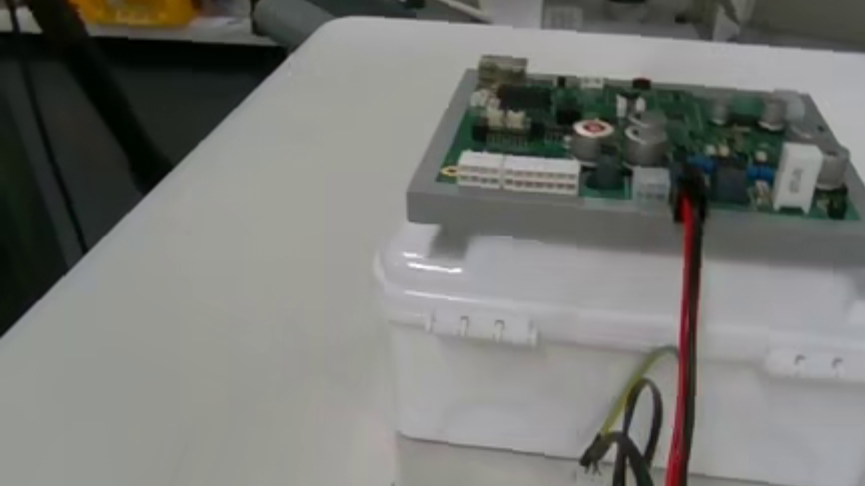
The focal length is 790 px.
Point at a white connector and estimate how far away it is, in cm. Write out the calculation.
Location: (515, 173)
Edges: (502, 173), (578, 177)
Size in the image = √((578 − 502)² + (177 − 173)²) = 76 px
Real size ≈ 3.2 cm
Distance = focal length × real size ÷ size in the image = 790 × 3.2 ÷ 76 = 33.3 cm
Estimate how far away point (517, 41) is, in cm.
100.9
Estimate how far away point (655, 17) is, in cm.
264.6
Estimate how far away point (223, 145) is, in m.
0.730
